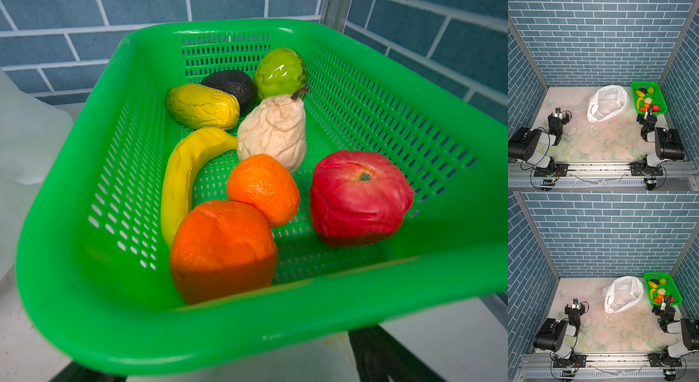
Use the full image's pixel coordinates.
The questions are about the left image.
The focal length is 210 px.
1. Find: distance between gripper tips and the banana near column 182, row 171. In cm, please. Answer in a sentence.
The banana near column 182, row 171 is located 13.7 centimetres from the end effector's fingertips.
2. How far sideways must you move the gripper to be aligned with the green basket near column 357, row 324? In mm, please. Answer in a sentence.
To be in line with the green basket near column 357, row 324, the fingertips should slide 40 millimetres right.
